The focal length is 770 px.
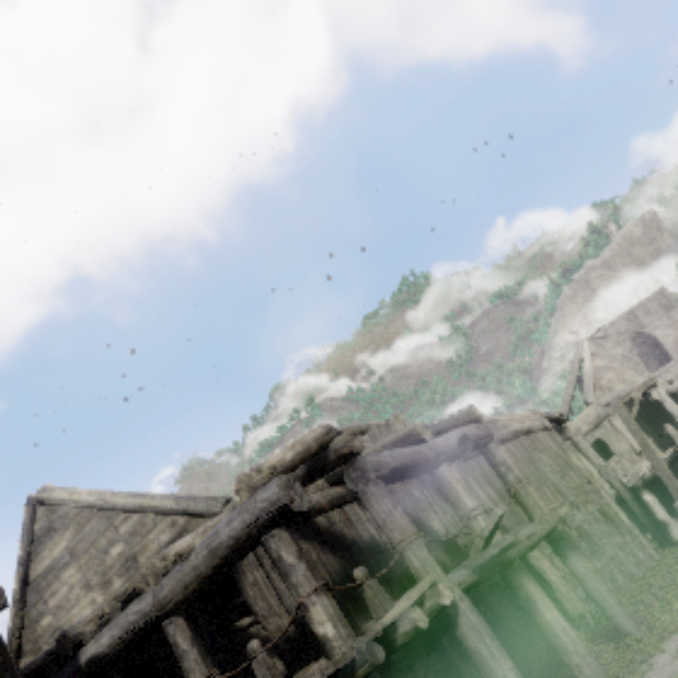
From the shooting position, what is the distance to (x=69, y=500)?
15510 mm

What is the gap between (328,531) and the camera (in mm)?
13789

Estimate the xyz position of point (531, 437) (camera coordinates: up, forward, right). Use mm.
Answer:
(-3117, 23261, 5917)

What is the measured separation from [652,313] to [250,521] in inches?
1746

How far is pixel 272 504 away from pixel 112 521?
6427 millimetres

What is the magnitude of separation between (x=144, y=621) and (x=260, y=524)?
275cm

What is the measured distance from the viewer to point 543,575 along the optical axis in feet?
59.0

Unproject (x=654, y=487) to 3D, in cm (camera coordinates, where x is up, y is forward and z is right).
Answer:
(-588, 2904, 1221)

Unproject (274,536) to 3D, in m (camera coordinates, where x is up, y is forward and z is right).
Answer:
(-2.57, 9.75, -0.80)

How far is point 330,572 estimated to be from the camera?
13037mm

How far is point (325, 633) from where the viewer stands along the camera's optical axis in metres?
9.08

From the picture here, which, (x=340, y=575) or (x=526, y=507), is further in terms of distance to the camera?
(x=526, y=507)

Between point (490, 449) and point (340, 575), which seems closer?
point (340, 575)

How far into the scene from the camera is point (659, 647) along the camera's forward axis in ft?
35.4

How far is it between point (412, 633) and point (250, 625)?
15.1m

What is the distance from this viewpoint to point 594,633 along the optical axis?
49.5 feet

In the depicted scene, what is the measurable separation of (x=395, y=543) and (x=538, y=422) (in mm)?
14087

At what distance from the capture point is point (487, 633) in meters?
10.5

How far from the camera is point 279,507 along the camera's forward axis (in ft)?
31.8

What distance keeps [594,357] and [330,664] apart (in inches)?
1123
